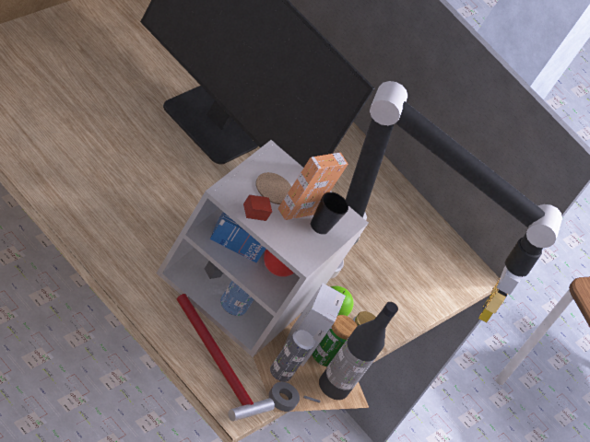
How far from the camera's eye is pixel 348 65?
481.5cm

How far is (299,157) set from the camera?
5012mm

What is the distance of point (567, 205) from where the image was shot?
198.66 inches

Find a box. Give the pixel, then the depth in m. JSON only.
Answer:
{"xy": [312, 185], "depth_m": 4.553}

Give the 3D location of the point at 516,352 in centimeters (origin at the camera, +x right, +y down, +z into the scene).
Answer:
(65.7, 38.9, 622.1)

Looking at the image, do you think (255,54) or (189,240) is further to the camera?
(255,54)

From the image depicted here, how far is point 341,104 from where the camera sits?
486.9cm

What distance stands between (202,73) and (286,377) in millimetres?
853

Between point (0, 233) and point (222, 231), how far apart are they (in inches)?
46.41

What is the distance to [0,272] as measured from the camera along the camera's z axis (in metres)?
5.569

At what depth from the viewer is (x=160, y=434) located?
5441 millimetres

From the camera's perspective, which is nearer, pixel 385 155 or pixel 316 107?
pixel 316 107

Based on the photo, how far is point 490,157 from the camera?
16.907ft

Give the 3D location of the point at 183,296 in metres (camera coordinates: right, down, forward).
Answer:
(-0.250, 0.171, 4.721)

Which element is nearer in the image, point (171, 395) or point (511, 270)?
point (511, 270)

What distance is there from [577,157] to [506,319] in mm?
1391

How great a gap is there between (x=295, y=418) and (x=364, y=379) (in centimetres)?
21.5

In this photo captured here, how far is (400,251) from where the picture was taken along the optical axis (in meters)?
5.166
